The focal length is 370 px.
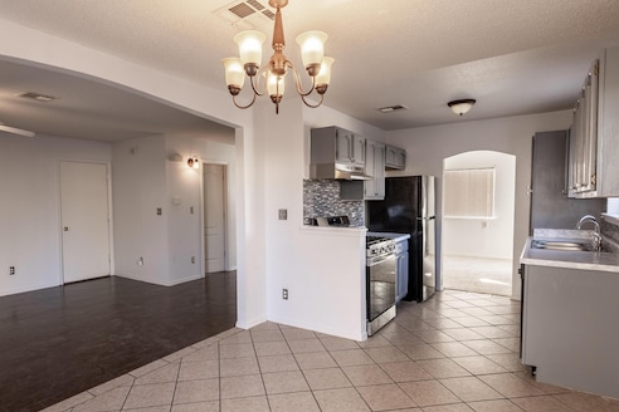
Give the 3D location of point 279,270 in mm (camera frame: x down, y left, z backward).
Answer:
(704, 334, -3995)

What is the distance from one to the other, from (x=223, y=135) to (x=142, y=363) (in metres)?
3.83

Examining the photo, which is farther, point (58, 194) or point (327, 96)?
point (58, 194)

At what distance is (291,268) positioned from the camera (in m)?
3.92

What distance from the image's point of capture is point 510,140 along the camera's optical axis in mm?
5251

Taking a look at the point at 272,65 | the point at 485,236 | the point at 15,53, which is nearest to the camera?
the point at 272,65

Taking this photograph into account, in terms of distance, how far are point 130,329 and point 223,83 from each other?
268 centimetres

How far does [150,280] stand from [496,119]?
18.6 feet

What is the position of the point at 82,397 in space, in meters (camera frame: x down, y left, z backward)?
(1.31, 1.56, -2.37)

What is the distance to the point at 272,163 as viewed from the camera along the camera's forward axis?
3.98 m

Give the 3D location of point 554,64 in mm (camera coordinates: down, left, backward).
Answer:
(-1136, -1951, -3258)

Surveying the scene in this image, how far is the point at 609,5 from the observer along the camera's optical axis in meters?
2.26

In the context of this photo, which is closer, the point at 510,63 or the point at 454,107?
the point at 510,63

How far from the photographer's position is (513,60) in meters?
3.17

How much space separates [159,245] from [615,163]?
545 centimetres

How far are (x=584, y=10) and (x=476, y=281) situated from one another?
4.65 m

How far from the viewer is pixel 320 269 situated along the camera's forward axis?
12.3 feet

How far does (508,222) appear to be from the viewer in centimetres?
824

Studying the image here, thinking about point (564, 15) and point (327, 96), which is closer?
point (564, 15)

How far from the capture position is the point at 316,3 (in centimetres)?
202

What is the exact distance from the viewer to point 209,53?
2618mm

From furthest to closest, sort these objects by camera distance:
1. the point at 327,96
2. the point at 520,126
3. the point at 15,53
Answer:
the point at 520,126 > the point at 327,96 > the point at 15,53

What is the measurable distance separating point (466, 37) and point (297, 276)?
254cm
